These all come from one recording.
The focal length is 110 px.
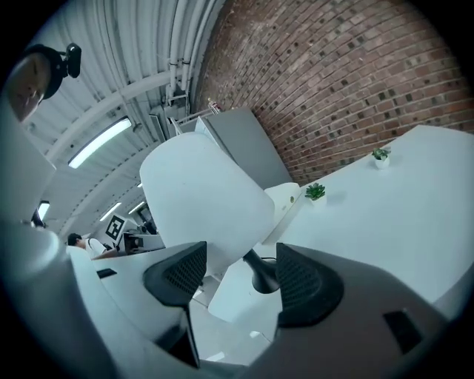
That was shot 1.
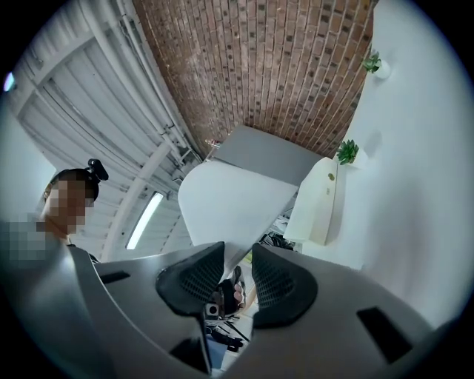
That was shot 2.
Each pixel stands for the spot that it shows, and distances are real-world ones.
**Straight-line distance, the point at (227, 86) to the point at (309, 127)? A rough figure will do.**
33 inches

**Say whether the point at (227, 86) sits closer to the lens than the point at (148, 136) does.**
yes

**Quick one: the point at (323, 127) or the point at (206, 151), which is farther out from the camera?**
the point at (206, 151)

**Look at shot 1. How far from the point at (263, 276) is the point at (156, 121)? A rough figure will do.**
107 inches

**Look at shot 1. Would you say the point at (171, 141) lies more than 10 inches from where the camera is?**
no

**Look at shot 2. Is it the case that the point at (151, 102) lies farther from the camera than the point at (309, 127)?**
yes

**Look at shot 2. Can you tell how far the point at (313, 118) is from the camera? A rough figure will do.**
28 inches

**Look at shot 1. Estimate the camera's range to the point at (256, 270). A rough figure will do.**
9 inches

